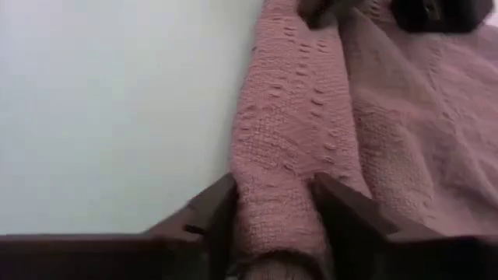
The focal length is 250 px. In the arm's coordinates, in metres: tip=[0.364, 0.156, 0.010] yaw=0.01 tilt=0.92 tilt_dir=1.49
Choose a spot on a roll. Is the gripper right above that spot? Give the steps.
Roll: at (273, 194)
Where the gripper would land: (273, 183)
Offset right in the image ≈ -0.004 m
Offset up in the image ≈ -0.010 m
Image right, in the arm's axes = (cos(yaw), sin(yaw)) = (cos(0.01), sin(0.01)) = (1.000, 0.010)
Image up, in the arm's axes = (-sin(yaw), cos(yaw)) = (-0.010, 1.000)
Move = offset right × image right + offset up × image up = -0.004 × (1.000, 0.010) + (-0.010) × (-0.010, 1.000) = (-0.004, -0.010) m
New position = tip + move = (0.364, 0.156) + (-0.004, -0.010) = (0.360, 0.146) m
Length of the move = √((-0.004)² + (-0.010)²) = 0.011 m
Lined up (within 0.02 m)? 0.011 < 0.02, so yes
